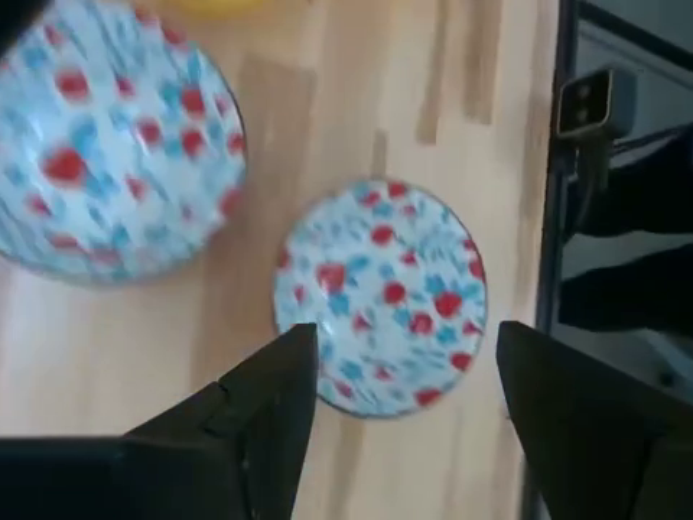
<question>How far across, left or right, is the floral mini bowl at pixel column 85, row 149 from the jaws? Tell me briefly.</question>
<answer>153 mm left.</answer>
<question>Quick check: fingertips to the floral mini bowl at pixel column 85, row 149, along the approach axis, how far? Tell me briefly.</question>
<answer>Around 140 mm forward.</answer>
